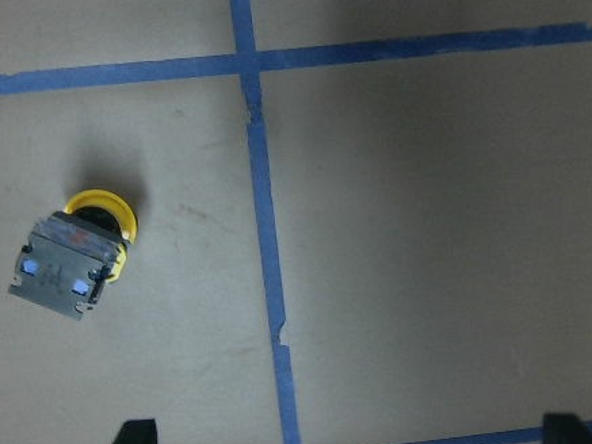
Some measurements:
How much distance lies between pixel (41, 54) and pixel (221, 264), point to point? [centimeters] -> Roughly 14 cm.
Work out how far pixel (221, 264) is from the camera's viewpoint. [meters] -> 0.35 m from the camera.
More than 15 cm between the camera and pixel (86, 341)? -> Yep
